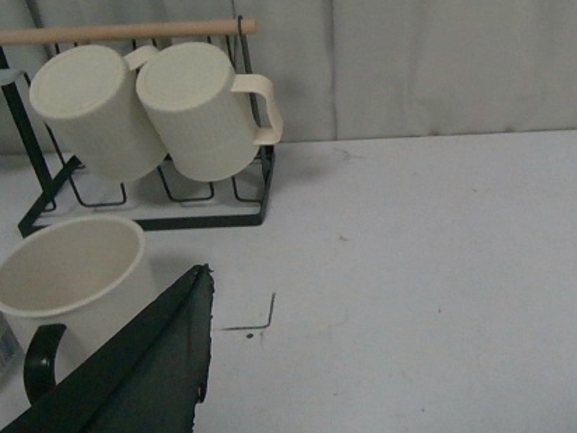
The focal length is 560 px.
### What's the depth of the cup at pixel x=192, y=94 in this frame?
About 42.5 cm.

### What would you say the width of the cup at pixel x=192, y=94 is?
Maybe 9.7 cm.

